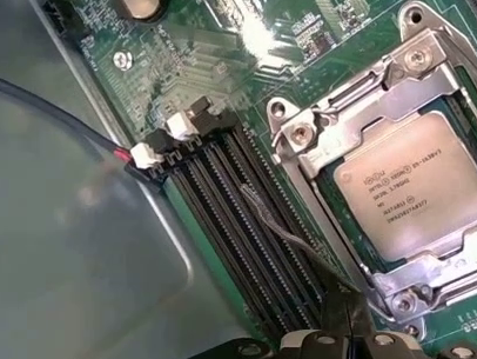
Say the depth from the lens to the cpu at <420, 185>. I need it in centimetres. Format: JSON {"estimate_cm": 15.0}
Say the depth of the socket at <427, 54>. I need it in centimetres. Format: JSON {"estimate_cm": 14.1}
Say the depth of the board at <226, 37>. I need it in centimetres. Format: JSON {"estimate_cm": 17.0}
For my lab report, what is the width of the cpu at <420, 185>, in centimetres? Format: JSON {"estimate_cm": 4.3}
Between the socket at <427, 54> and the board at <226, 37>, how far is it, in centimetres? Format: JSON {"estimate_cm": 7.4}
